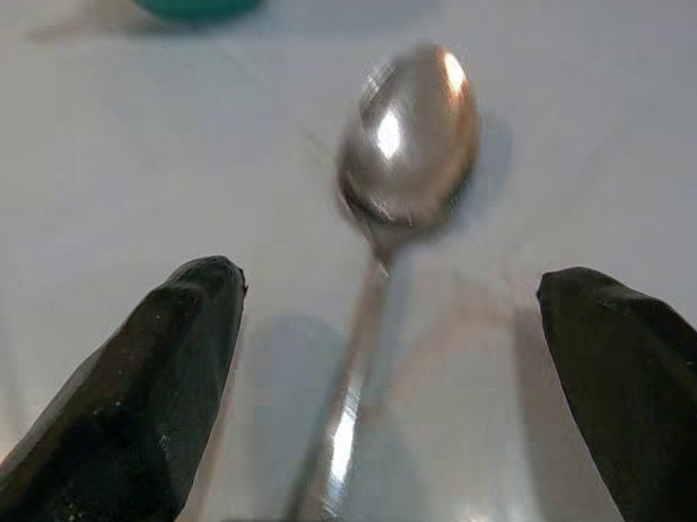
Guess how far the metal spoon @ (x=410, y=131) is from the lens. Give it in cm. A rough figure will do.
12 cm from the camera.
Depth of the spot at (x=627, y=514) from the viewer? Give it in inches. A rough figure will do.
About 3 in from the camera.
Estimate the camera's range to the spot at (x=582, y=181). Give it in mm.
135 mm from the camera.
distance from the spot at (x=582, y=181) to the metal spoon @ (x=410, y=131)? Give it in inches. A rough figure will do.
Around 2 in, point to point.
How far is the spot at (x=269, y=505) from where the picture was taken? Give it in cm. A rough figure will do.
Depth: 9 cm.
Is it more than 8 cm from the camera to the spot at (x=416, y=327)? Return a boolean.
True
